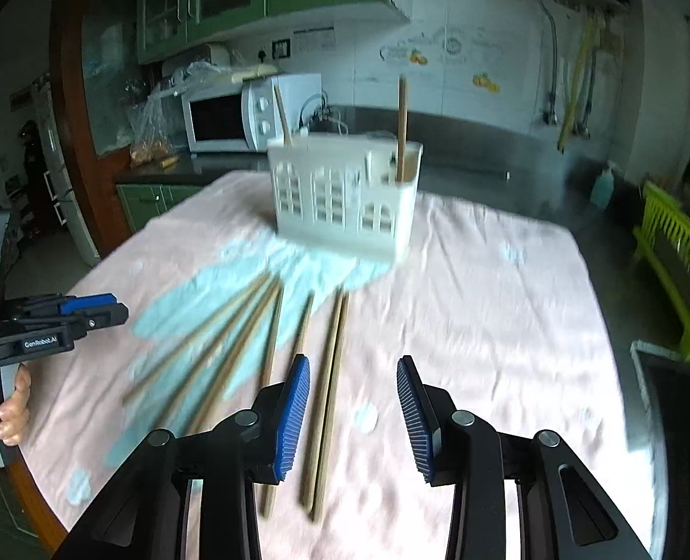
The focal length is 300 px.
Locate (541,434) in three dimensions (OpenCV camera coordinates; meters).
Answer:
(0.055, 0.043, 0.061)

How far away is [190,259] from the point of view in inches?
15.58

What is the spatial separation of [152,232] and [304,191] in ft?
1.08

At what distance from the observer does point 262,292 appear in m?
0.34

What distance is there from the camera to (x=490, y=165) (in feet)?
2.77

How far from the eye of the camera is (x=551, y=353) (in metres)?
0.26

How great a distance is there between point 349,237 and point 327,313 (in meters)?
0.11

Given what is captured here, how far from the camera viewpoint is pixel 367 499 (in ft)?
0.56

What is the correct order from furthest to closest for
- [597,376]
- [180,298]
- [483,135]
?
[483,135]
[180,298]
[597,376]

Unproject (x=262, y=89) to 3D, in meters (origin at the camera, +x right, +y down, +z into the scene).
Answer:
(-0.243, -0.556, 0.714)

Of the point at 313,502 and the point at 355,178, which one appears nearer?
the point at 313,502

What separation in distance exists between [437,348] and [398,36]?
1052mm

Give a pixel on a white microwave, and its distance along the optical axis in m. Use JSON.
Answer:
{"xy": [235, 114], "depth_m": 0.801}

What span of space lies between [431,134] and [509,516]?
1.08 meters

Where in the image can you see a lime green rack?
[683, 270]

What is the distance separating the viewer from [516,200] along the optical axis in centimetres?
61.8

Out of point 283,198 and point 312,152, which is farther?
point 283,198

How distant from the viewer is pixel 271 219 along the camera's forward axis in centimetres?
48.2

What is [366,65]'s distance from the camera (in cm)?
87.9
